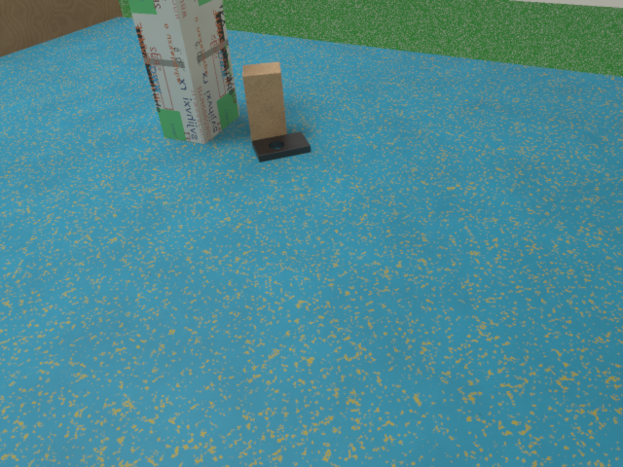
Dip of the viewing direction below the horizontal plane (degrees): 38°
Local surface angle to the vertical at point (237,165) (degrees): 90°
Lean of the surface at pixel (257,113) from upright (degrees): 0°
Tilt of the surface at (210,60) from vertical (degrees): 0°
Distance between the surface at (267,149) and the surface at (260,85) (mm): 73 mm
